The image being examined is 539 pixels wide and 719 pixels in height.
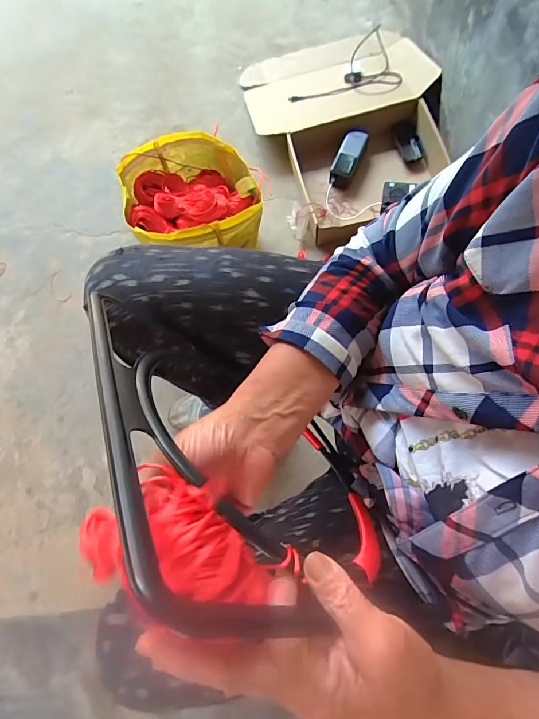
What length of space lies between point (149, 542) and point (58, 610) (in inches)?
32.07

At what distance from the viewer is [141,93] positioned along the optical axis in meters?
1.04

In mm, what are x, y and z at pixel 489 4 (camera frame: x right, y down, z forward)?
(381, -614, 699)

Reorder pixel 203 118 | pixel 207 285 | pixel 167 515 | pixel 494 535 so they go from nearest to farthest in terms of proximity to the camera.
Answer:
pixel 167 515 < pixel 494 535 < pixel 207 285 < pixel 203 118

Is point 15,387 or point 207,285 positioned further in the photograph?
point 15,387

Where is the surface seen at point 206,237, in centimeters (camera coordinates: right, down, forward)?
(-11.1, -21.6, 71.6)

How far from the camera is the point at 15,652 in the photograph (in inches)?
31.74

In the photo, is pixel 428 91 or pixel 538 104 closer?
pixel 538 104

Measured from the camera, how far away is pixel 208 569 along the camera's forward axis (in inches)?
8.46

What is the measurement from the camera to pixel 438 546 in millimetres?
325

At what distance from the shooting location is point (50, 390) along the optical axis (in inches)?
36.15

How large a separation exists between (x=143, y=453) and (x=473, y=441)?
248 millimetres

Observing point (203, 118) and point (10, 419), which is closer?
point (10, 419)

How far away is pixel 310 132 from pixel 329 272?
2.235 feet

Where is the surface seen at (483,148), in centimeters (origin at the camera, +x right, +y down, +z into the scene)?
(14.2, -14.0, 26.8)

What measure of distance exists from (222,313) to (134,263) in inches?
4.49

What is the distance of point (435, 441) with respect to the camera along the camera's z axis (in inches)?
13.45

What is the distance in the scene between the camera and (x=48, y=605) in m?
0.78

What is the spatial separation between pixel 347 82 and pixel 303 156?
0.20 meters

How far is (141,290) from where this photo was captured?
0.44 m

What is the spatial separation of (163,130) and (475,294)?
1013 mm

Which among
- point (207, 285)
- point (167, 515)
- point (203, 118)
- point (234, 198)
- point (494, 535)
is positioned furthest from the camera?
point (203, 118)

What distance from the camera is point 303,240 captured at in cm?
93.7
